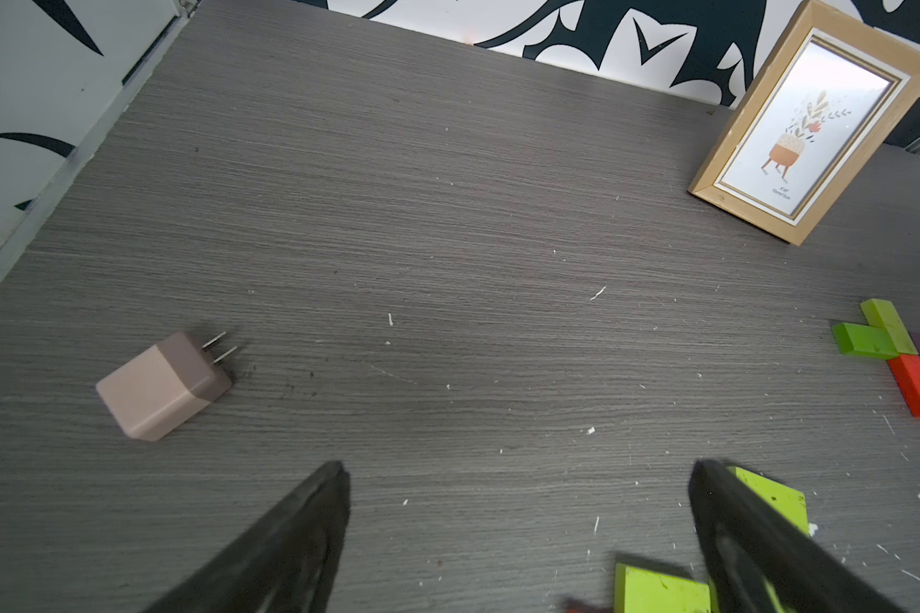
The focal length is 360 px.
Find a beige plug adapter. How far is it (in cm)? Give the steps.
Pixel: (155, 392)
Opposite edges: (151, 346), (196, 412)
Size in the image = √((196 - 151)² + (412 - 346)²) = 80 px
Actual size ≈ 4.5 cm
Depth = focal length × actual size / size in the image = 360 × 4.5 / 80 = 20.2 cm
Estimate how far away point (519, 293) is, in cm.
31.4
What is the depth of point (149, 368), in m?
0.207
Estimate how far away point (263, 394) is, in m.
0.235
